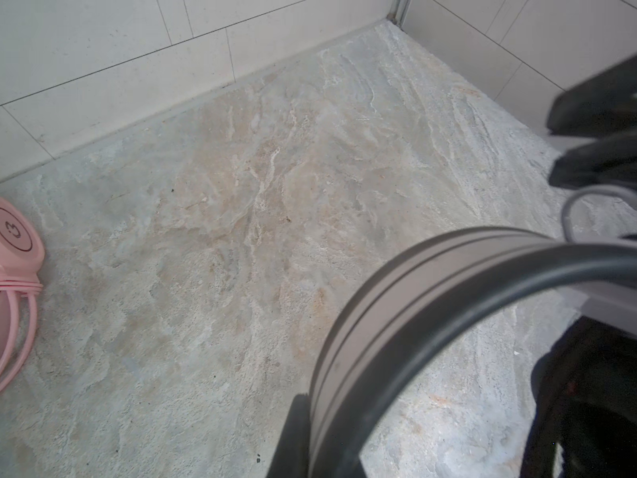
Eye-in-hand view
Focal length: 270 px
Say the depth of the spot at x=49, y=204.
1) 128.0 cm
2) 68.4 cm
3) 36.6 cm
3
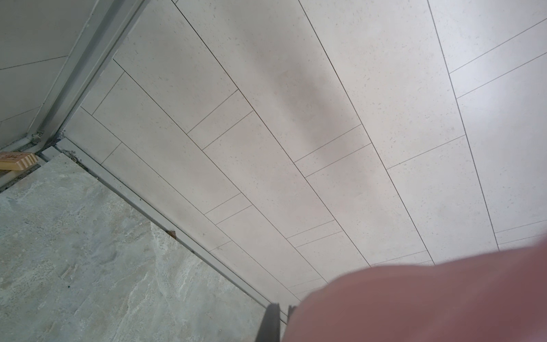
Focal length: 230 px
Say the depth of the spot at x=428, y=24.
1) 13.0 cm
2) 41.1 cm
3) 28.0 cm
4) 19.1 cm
3
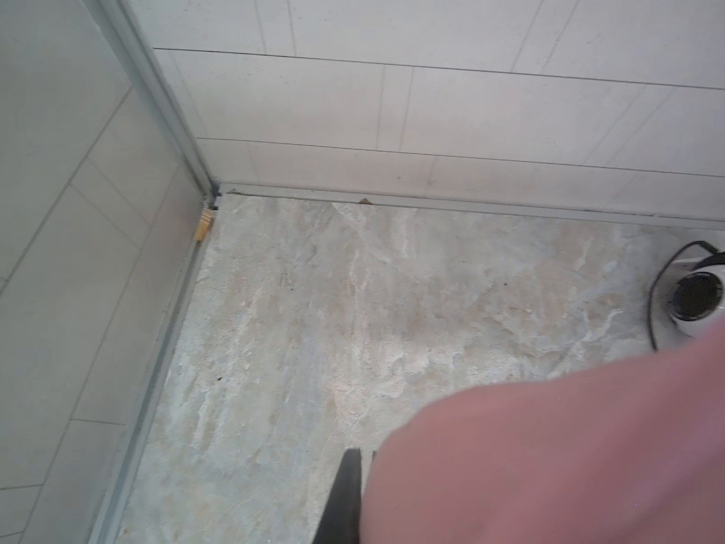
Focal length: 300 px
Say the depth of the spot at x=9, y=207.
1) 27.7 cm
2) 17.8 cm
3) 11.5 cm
1
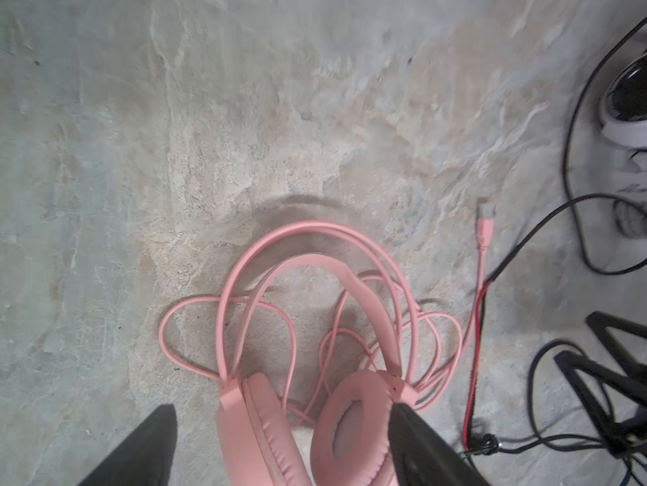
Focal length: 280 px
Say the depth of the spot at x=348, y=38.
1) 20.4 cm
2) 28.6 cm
2
